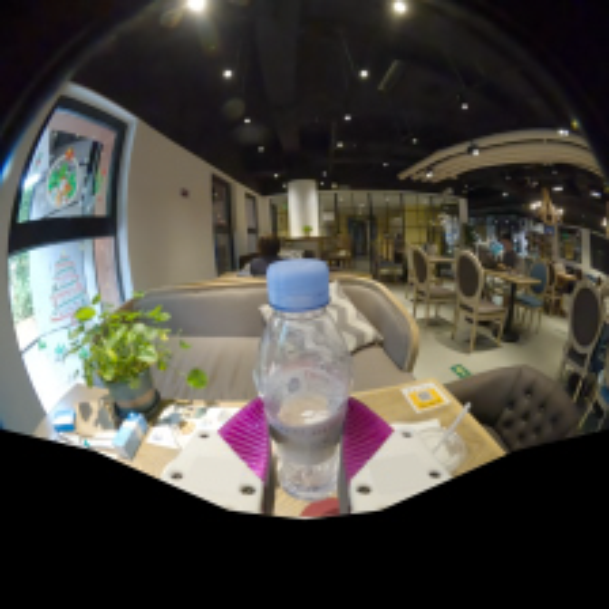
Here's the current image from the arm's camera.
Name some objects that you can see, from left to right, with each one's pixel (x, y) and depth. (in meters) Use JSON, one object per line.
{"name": "gray sofa", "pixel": [221, 319], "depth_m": 1.400}
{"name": "gray zigzag pillow", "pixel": [357, 333], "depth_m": 1.165}
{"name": "wooden upholstered chair", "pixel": [425, 289], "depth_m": 2.686}
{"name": "yellow and white card", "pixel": [425, 398], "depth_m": 0.482}
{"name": "clear plastic cup", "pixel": [452, 452], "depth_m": 0.217}
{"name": "wooden dining table", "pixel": [466, 428], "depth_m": 0.352}
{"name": "green potted plant", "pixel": [468, 237], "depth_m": 5.015}
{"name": "wooden upholstered chair", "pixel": [471, 305], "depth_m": 1.907}

